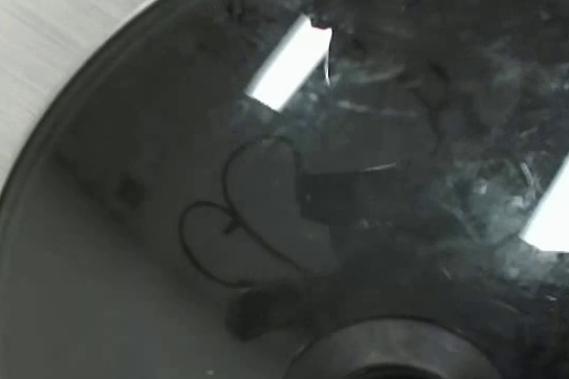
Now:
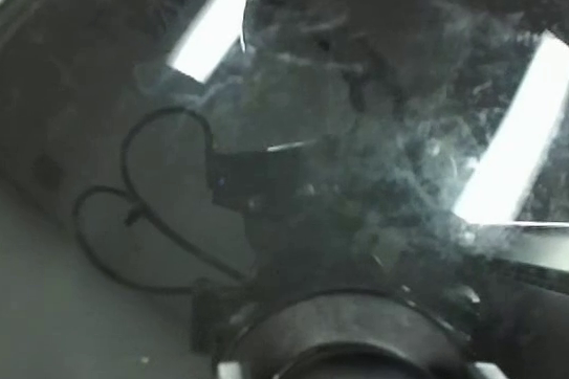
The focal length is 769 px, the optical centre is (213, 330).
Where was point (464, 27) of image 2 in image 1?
[514, 77]
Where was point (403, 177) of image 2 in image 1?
[452, 213]
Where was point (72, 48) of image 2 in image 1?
[158, 94]
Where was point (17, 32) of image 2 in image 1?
[110, 80]
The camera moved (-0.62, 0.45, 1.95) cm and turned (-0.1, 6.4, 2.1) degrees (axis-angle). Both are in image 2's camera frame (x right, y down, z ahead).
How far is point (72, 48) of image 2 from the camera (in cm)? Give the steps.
Same point in image 1: (158, 94)
Lens distortion: small
With the camera's turn undone = (158, 94) rotated by (0.1, -6.4, -2.1) degrees = (62, 93)
Shift in y = 93 − 48 = 45 px
Pixels from centre = 93 − 330 = -237 px
Depth = (focal length × move down − pixels from centre × move ahead) / shift = (769 × 0.45 − (-237) × 1.95) / 45 = (346.05 − (-462.15)) / 45 = 808.2 / 45 = 18.0 cm
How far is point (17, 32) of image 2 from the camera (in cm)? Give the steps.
Same point in image 1: (110, 80)
Lens distortion: small
With the camera's turn undone = (110, 80) rotated by (0.1, -6.4, -2.1) degrees = (11, 79)
Shift in y = 79 − 32 = 47 px
Pixels from centre = 79 − 330 = -251 px
Depth = (focal length × move down − pixels from centre × move ahead) / shift = (769 × 0.45 − (-251) × 1.95) / 47 = (346.05 − (-489.45)) / 47 = 835.5 / 47 = 17.8 cm
